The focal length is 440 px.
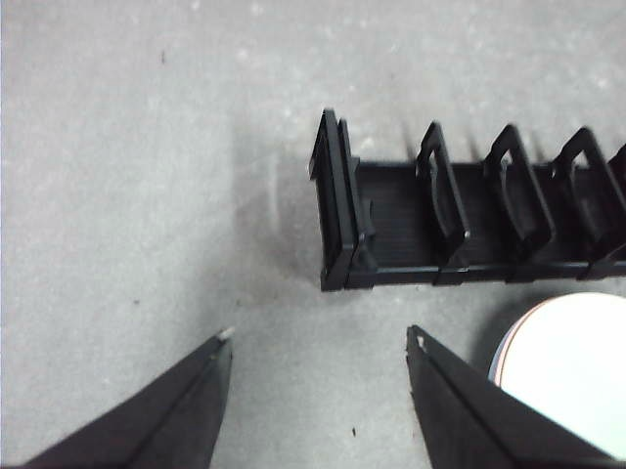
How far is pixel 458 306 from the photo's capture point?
1.206ft

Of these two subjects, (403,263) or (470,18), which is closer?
(403,263)

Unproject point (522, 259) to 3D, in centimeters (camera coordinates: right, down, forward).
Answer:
(16.5, 2.0, 36.3)

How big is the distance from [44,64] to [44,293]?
0.231m

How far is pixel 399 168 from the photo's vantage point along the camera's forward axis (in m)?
0.401

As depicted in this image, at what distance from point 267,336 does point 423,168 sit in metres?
0.198

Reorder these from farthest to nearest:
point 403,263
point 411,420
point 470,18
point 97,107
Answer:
point 470,18, point 97,107, point 403,263, point 411,420

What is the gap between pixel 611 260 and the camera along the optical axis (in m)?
0.374

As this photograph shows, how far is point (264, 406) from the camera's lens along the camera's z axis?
30.9 cm

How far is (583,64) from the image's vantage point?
544 mm

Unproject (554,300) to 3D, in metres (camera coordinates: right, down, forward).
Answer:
(0.180, 0.051, 0.345)

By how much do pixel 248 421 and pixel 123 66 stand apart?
0.346 meters

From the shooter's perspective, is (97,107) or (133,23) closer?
(97,107)

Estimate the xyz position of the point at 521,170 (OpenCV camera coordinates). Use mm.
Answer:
(155, -50, 344)

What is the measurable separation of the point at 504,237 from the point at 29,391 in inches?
14.70

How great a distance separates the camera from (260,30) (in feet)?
1.588

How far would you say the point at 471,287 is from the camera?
37.8 centimetres

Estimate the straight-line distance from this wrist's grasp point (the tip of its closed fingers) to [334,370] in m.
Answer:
0.216

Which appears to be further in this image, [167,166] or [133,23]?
[133,23]

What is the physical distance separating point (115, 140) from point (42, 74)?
0.338 ft

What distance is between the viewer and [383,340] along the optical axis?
34.4cm

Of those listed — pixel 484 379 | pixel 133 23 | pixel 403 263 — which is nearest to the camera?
pixel 484 379

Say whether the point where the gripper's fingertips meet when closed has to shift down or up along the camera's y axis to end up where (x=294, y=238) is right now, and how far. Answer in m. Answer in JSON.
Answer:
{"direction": "up", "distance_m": 0.026}

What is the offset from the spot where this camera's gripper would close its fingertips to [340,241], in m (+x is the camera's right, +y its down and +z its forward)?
(0.012, -0.025, 0.167)

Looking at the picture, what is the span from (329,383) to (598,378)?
8.53 inches

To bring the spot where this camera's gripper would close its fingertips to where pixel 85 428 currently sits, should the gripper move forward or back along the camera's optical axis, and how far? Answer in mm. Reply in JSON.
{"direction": "back", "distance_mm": 46}

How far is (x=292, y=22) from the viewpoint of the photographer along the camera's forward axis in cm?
49.9
